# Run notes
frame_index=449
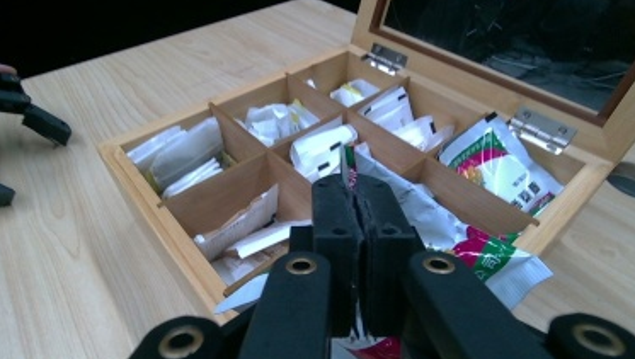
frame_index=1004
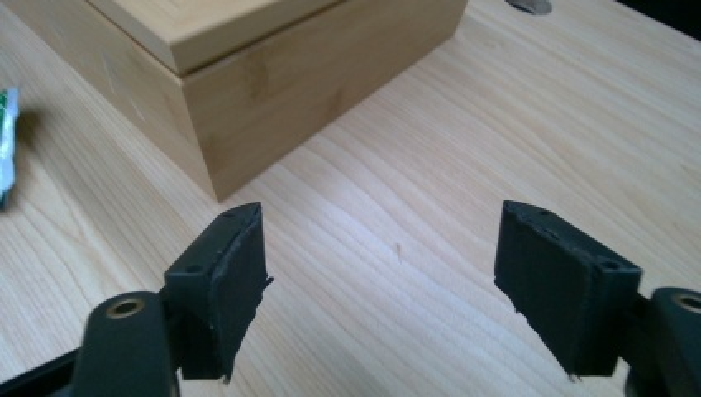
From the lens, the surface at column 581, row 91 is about 27 centimeters away.
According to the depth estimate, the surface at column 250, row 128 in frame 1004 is 16 centimeters from the camera.
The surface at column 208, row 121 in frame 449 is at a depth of 26 centimeters.
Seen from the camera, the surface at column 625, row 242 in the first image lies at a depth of 27 centimeters.
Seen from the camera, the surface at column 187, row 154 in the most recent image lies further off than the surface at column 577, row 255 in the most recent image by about 9 centimeters.
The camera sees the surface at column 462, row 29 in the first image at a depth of 28 centimeters.
